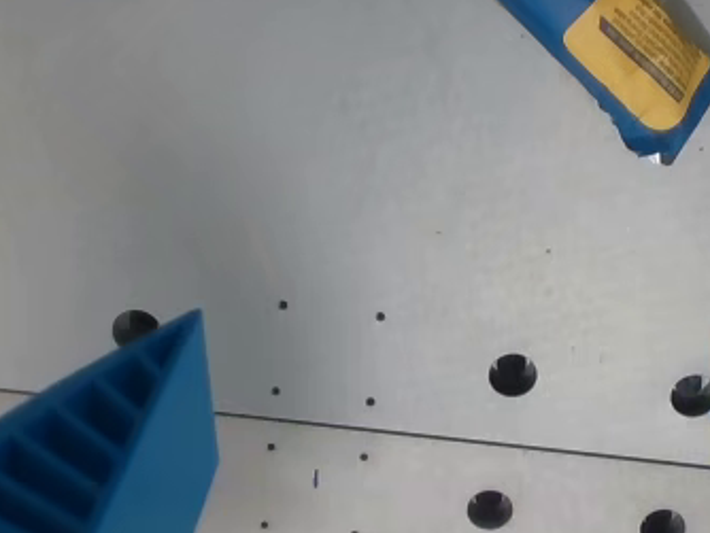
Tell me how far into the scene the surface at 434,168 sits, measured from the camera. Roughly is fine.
18 inches
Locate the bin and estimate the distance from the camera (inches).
I'd need a view that shows the bin, and this one doesn't.
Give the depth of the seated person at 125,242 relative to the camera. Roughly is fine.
I can't spot any seated person.
